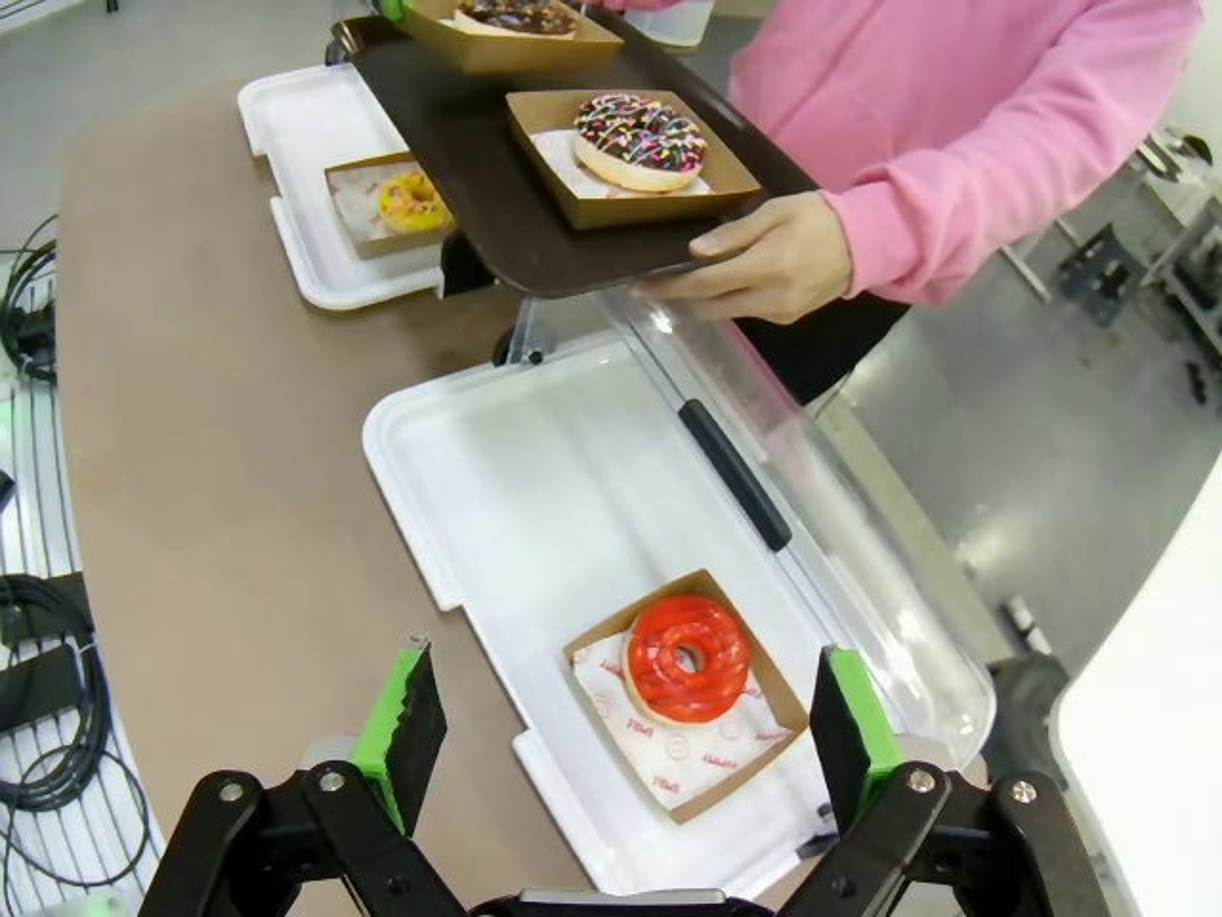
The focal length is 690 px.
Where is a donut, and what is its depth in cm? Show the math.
Position in the image: (673, 692)
Edge pixels: (686, 597), (686, 723)
Size in pixels = 723 - 597 = 126 px
Actual size ≈ 8.9 cm
Distance = focal length · actual size / size in pixels = 690 · 8.9 / 126 = 48.7 cm
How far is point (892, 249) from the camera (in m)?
0.409
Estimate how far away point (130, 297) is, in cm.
54.4
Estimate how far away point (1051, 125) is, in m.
0.410
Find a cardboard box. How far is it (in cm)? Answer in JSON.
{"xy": [537, 113], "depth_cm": 42.9}
